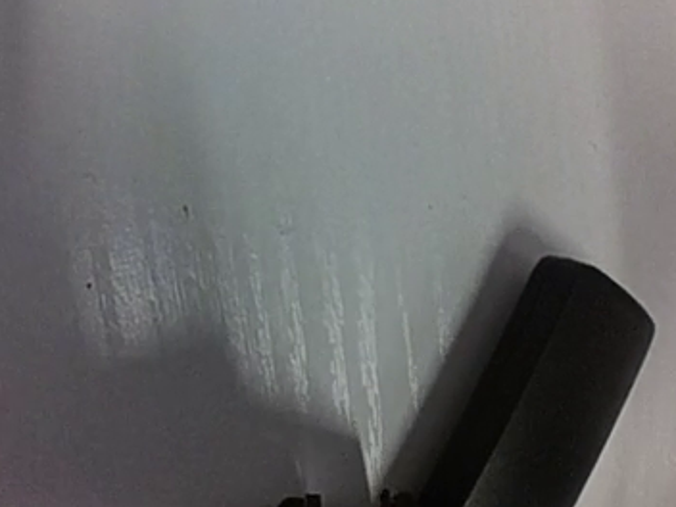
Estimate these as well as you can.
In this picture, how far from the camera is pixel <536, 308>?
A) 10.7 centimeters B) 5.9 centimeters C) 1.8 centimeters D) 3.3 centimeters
A) 10.7 centimeters

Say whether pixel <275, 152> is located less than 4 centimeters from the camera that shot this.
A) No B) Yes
A) No

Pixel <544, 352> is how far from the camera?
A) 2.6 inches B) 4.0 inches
B) 4.0 inches

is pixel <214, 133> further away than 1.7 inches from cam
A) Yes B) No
A) Yes

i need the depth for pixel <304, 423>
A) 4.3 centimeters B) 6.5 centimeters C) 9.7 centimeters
C) 9.7 centimeters

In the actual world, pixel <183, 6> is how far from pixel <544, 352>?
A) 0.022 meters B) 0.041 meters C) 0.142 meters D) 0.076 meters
D) 0.076 meters

